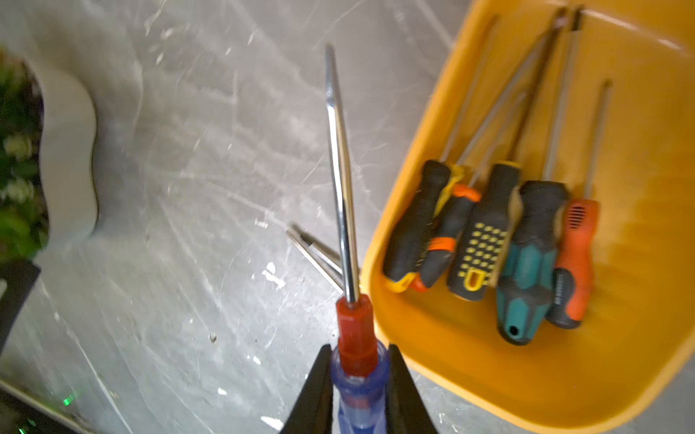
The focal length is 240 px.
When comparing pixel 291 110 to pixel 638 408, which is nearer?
pixel 638 408

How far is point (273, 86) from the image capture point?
208mm

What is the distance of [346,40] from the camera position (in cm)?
19.3

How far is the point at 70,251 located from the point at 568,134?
49.3cm

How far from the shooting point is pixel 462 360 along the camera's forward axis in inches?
6.73

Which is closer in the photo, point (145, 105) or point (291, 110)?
point (291, 110)

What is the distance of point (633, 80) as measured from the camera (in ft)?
0.524

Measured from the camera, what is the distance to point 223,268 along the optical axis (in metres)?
0.242

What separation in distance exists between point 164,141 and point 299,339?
0.221 meters

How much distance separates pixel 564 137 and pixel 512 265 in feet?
0.302

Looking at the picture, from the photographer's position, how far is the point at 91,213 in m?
0.253

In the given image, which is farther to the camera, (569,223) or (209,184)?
(209,184)

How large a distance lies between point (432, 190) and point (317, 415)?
0.131 m

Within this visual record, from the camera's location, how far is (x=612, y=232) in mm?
172

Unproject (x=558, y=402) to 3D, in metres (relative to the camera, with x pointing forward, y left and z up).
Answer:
(0.147, -0.126, -0.105)

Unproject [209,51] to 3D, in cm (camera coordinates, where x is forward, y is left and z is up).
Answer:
(21.4, 12.4, 13.6)

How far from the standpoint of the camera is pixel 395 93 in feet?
0.629

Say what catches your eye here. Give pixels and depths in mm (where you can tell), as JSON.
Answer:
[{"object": "screwdriver", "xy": [341, 170]}, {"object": "orange-yellow storage box", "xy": [564, 375], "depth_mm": 158}]
